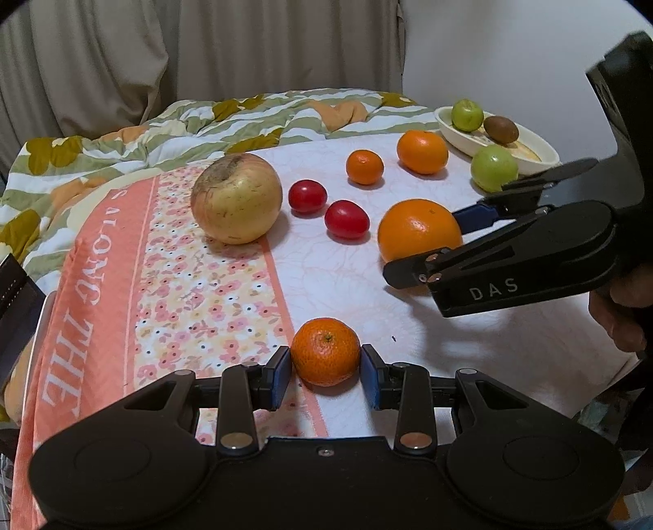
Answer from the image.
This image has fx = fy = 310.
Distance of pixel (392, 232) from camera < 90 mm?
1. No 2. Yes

1. No

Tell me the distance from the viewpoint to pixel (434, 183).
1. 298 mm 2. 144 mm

1. 298 mm

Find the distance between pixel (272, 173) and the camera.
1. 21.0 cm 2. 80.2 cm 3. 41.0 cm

1. 21.0 cm

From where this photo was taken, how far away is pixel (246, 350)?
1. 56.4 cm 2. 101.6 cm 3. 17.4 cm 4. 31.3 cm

3. 17.4 cm

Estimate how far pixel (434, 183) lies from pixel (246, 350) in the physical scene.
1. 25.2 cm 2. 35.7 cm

1. 25.2 cm

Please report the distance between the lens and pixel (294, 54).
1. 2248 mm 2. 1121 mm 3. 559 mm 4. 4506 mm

2. 1121 mm

